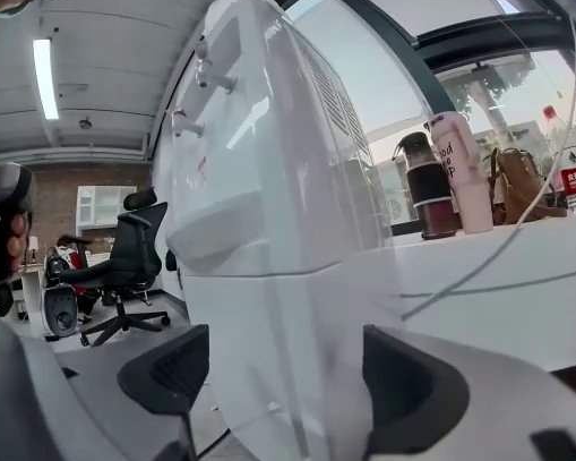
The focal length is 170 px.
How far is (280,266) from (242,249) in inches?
1.49

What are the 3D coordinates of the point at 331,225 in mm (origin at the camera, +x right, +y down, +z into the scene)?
(30, -3, 118)

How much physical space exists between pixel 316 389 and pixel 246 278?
0.09 metres

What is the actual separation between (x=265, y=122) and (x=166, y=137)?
2973mm

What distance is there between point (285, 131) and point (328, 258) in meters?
0.09

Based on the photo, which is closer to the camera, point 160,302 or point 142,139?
point 160,302

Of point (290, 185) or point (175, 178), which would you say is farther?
point (175, 178)

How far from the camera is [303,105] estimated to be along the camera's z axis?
0.13 metres

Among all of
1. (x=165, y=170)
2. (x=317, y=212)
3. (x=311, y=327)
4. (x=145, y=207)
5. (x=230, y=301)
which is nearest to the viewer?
(x=311, y=327)

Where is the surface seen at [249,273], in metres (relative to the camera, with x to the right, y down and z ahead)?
(-0.028, 0.032, 0.122)

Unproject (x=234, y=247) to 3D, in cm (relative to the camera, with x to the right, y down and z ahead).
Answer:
(-4.1, 1.3, 12.9)

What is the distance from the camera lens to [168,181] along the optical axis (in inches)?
80.16

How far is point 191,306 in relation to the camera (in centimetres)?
24.5

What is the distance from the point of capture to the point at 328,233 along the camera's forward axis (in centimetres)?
11.4

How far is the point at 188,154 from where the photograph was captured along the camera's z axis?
29.6 centimetres

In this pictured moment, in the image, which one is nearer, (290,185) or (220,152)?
(290,185)

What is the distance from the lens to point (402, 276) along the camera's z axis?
269 mm

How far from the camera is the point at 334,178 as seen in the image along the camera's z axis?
0.14 m

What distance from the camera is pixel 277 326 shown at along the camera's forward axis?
0.341 feet

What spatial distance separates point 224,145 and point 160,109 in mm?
2848

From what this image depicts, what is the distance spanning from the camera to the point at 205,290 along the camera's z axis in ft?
0.62

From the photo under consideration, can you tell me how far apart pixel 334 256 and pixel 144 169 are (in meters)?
3.84

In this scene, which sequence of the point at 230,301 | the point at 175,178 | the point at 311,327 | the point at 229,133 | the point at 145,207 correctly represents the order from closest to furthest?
the point at 311,327
the point at 230,301
the point at 229,133
the point at 175,178
the point at 145,207
